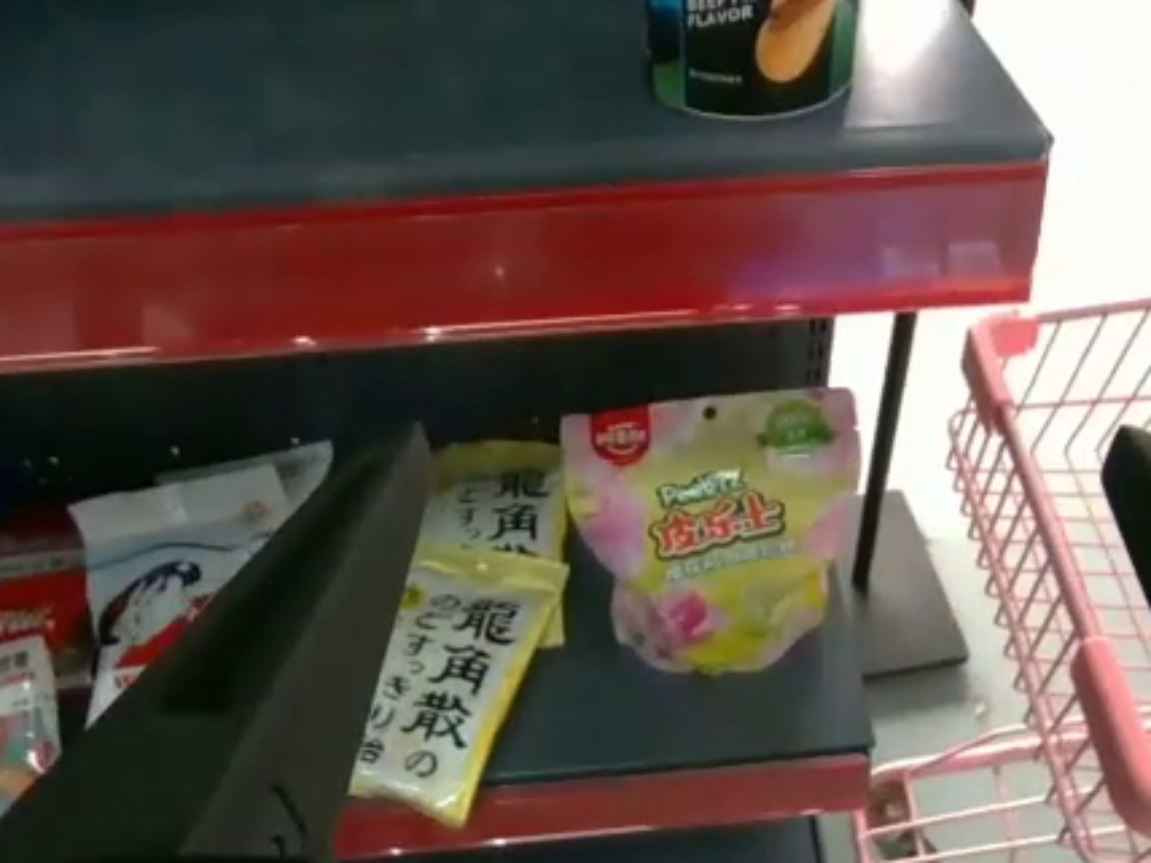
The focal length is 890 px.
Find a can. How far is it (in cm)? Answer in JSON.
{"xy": [748, 55], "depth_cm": 24.3}
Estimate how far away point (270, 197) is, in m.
0.239
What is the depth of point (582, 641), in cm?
61.9
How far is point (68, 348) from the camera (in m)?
0.249
